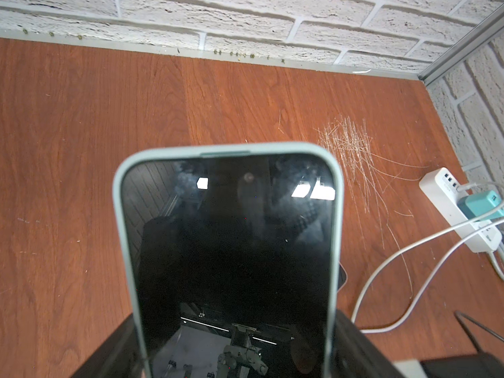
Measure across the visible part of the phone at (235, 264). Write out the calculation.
Real size ~ 7.3 cm
Opposite edges: (125, 268), (338, 262)
Size in the image = sqrt((338 - 125)**2 + (268 - 262)**2) = 213 px
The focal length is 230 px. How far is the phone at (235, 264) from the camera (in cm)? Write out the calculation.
Depth = focal length * real size / size in the image = 230 * 7.3 / 213 = 7.9 cm
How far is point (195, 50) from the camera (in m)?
0.433
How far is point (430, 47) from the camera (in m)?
0.529
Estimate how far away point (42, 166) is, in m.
0.291
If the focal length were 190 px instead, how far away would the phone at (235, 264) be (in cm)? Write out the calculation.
Depth = focal length * real size / size in the image = 190 * 7.3 / 213 = 6.5 cm
